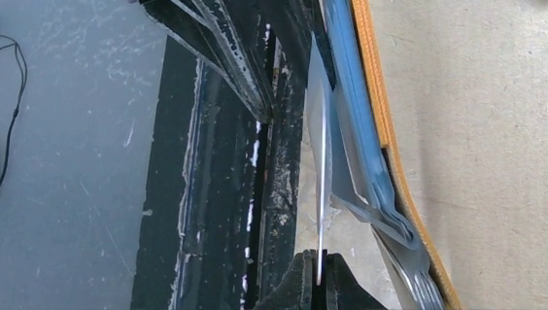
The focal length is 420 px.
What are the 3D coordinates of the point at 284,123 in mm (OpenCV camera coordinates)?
(8, -22, 303)

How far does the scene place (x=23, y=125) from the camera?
1.680ft

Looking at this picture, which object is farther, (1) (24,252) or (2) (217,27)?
(1) (24,252)

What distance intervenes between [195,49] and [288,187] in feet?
0.460

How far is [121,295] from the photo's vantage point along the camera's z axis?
35.5 cm

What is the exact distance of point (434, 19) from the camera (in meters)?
0.245

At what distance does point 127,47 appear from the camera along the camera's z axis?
420mm

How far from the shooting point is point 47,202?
45.2 centimetres

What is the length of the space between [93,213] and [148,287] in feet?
0.334

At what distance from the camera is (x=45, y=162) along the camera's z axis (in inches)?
18.47

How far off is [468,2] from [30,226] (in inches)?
17.97

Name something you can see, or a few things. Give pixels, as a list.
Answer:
- whitish card [324, 164]

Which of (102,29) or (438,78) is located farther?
(102,29)

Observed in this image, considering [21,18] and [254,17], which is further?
[21,18]

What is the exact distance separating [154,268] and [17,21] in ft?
1.386

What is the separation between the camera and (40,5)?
0.553m

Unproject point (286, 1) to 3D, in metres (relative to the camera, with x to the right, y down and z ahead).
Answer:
(0.005, -0.057, 0.158)

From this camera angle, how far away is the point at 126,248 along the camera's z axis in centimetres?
36.4
